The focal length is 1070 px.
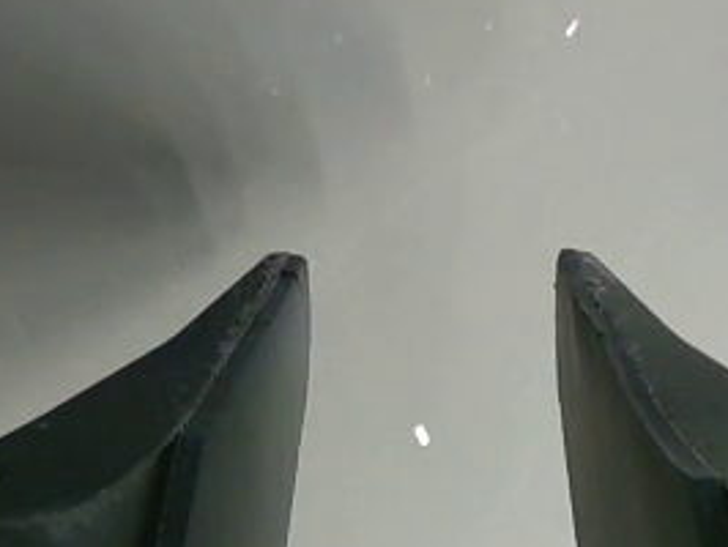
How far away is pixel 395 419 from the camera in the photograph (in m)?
0.21

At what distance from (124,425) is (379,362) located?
0.370 feet

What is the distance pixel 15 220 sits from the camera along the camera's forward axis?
13.2 centimetres

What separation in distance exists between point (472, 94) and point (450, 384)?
2.73 inches

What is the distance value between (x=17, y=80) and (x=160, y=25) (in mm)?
19

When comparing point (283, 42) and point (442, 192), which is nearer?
point (283, 42)

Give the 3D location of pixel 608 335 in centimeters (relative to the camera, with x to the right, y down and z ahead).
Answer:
(2.5, 0.6, 11.1)

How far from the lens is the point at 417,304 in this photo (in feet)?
0.65

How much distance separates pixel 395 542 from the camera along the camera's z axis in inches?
9.58

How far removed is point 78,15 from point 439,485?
152 mm

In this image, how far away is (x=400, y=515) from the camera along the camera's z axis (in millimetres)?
238

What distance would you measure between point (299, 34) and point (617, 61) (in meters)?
0.08

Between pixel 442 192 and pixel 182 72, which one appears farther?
pixel 442 192

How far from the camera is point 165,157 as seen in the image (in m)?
0.14

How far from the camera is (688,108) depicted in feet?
0.75

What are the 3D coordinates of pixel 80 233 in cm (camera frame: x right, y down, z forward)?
(-3.6, -0.5, 14.0)

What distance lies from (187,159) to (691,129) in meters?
0.13

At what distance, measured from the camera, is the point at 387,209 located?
0.18m

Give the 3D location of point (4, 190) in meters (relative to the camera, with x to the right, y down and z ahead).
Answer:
(-0.043, -0.010, 0.129)

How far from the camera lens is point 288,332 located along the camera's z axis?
132 millimetres
